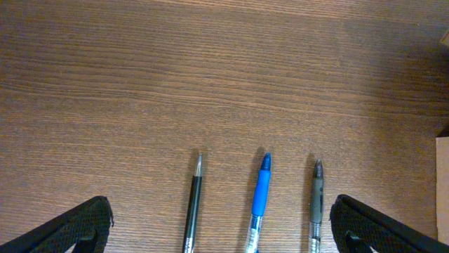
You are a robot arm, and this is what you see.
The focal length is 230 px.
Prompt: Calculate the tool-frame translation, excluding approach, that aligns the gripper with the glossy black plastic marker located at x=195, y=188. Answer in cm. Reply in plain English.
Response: Aligning the claw with the glossy black plastic marker located at x=195, y=188 in the gripper frame takes 2.7 cm to the left and 7.2 cm down.

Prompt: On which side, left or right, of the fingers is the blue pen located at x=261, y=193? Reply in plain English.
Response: With the gripper as reference, the blue pen located at x=261, y=193 sits to the right.

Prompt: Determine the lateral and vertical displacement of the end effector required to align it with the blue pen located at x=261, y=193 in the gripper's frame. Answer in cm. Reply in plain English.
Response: In gripper coordinates, pointing the fingers straight at the blue pen located at x=261, y=193 calls for a shift of 3.4 cm to the right and 7.3 cm down.

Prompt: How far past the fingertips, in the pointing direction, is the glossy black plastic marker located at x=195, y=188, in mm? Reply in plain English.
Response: The along-axis distance from the fingertips to the glossy black plastic marker located at x=195, y=188 works out to 93 mm.

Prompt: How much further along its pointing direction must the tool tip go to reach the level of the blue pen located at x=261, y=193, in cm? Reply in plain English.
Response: Along the gripper's pointing direction, the blue pen located at x=261, y=193 lies ahead of the fingertips by 8.9 cm.

